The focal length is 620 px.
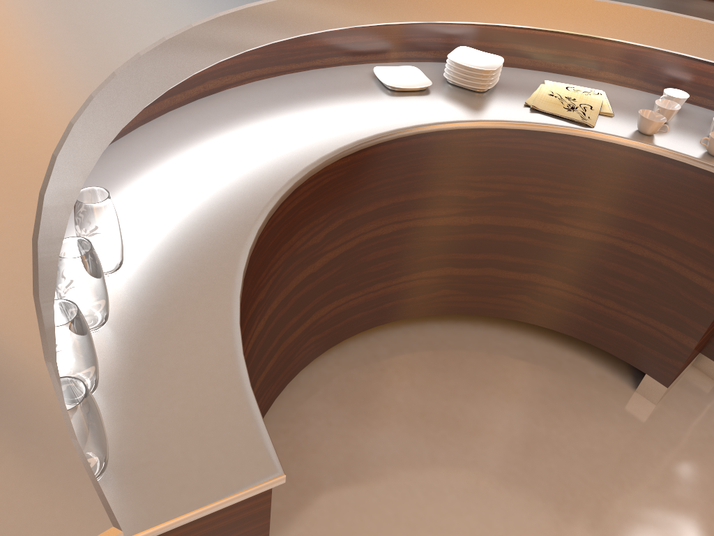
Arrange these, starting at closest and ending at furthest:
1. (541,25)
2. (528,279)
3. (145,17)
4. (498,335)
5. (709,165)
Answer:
(145,17), (709,165), (541,25), (528,279), (498,335)

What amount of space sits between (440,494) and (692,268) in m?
0.97

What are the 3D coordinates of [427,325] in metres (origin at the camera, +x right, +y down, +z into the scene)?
(0.25, 0.21, 2.21)

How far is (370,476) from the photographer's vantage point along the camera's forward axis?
171 centimetres

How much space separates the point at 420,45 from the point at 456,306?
0.85m

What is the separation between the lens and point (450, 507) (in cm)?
167

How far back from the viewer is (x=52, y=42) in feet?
3.35

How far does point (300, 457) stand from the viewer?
1.73 metres

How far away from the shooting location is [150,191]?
3.98 ft

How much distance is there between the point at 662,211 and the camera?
176 cm

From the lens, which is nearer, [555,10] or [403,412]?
[555,10]

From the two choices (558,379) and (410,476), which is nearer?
(410,476)

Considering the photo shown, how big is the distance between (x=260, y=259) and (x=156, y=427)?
21.3 inches

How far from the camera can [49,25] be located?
1.07 metres

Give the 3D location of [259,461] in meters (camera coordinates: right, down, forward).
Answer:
(-0.12, 0.25, 0.78)

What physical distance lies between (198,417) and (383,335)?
1354 millimetres

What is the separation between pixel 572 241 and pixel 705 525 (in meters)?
0.87

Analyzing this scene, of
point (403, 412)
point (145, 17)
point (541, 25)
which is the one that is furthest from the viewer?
point (403, 412)

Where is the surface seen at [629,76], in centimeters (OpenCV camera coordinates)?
(86, -60, 195)

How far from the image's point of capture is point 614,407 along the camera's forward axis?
6.61 feet

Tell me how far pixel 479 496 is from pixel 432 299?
645 mm

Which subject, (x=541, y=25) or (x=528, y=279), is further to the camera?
(x=528, y=279)

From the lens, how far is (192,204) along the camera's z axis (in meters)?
1.20
